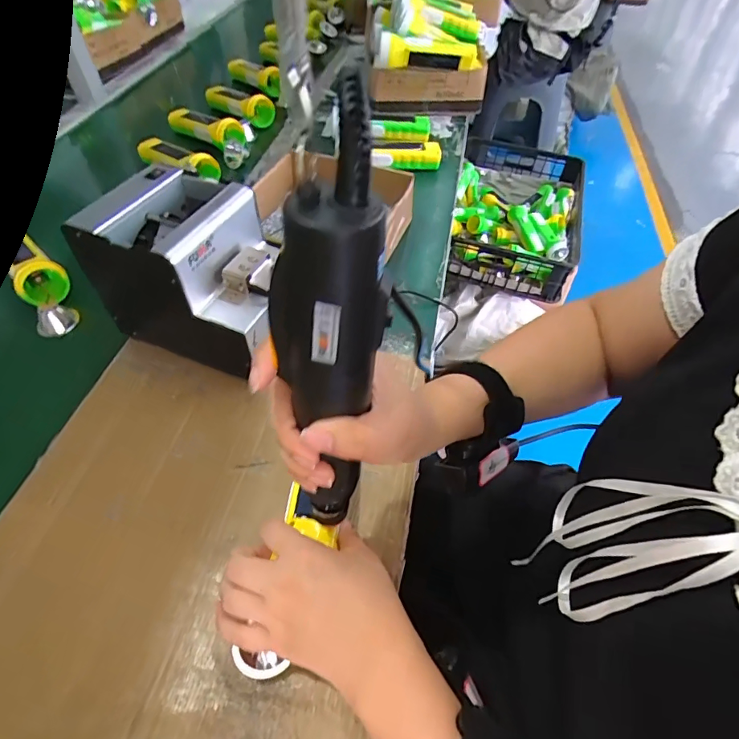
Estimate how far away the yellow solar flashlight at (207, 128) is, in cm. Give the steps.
Edge pixels: (167, 120), (246, 138)
Actual size ≈ 14.5 cm
Size in the image = √((246 - 167)² + (138 - 120)²) = 81 px
Focal length ≈ 460 px
Distance = focal length · actual size / size in the image = 460 · 14.5 / 81 = 82.3 cm
